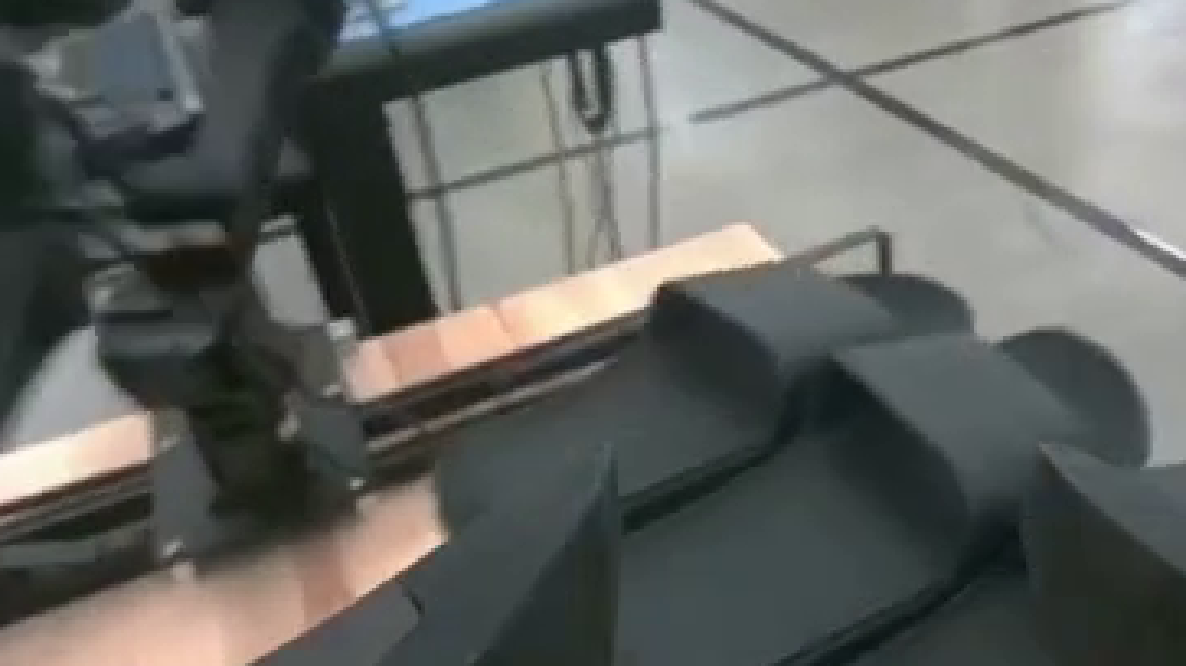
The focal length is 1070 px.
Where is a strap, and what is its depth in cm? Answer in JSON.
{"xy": [958, 416], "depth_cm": 35.2}
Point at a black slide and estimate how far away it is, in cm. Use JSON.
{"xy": [847, 530], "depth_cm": 35.9}
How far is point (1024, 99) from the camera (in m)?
3.313
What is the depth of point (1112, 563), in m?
0.086
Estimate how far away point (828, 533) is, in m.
0.358
